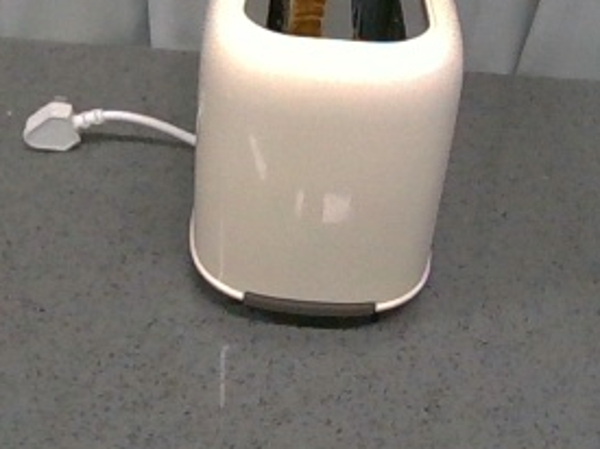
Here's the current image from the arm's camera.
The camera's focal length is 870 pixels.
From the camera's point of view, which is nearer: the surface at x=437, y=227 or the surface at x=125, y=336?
surface at x=125, y=336

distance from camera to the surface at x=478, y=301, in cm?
51.6

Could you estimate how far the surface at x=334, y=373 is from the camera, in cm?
46.5

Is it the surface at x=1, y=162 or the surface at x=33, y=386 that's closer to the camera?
surface at x=33, y=386

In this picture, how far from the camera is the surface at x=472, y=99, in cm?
69.6

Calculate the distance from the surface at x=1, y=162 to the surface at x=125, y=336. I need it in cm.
18.7

